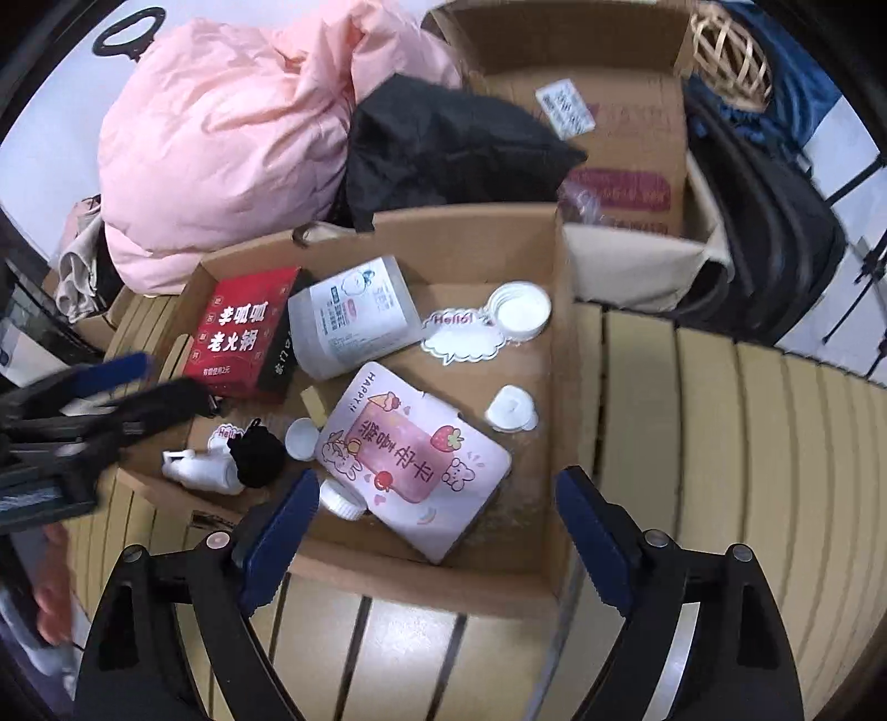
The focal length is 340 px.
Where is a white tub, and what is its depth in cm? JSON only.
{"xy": [356, 321], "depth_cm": 20.2}
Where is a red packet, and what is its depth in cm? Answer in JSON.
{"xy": [243, 333], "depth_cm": 24.0}
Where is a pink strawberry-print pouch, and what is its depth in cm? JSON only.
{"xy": [409, 450], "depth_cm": 18.3}
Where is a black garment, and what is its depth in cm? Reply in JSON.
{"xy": [450, 151], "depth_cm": 18.4}
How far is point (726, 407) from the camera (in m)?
0.171
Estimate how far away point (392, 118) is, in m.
0.186
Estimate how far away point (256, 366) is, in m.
0.217
